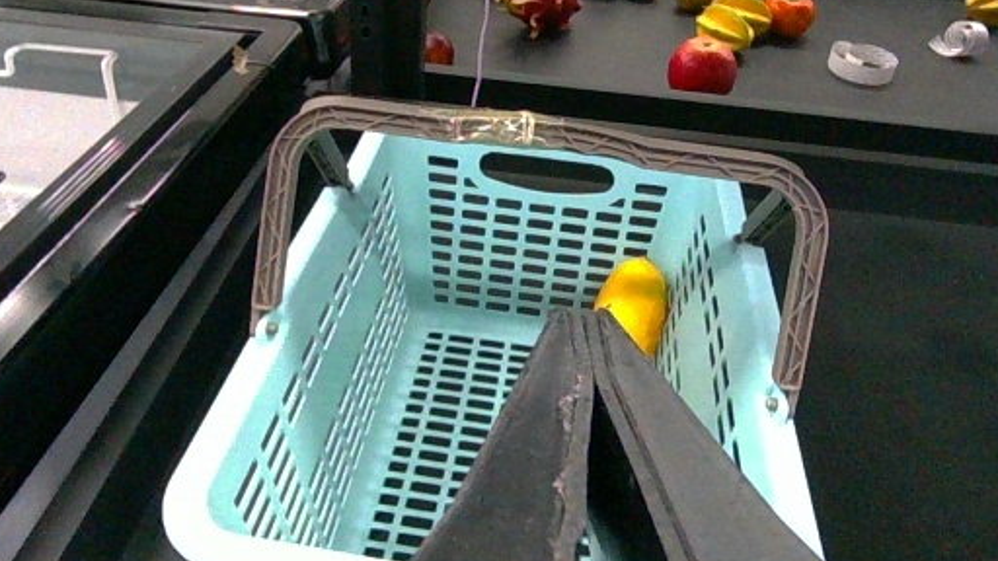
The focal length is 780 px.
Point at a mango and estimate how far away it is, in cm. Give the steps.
Position in the image: (634, 300)
Edges: (611, 274), (666, 323)
Size in the image = √((666 − 611)² + (323 − 274)²) = 74 px
Actual size ≈ 5.9 cm
Depth = focal length × actual size ÷ size in the image = 780 × 5.9 ÷ 74 = 62.2 cm
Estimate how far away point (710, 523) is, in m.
0.064
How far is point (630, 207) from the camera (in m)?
0.642
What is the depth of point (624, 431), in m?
0.075
